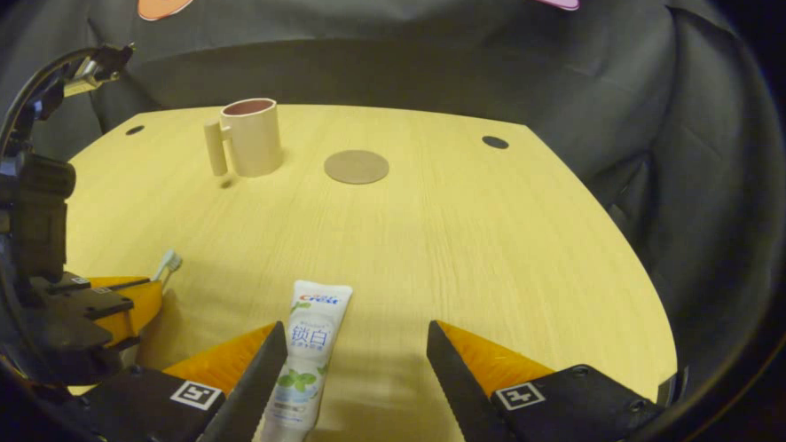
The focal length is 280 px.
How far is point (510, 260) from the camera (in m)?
0.258
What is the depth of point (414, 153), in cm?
42.7
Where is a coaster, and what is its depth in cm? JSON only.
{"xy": [357, 166], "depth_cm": 39.0}
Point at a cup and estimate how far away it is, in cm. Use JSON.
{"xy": [250, 136], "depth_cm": 32.6}
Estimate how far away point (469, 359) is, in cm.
10.0
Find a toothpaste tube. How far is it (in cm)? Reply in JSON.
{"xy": [308, 374], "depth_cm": 15.2}
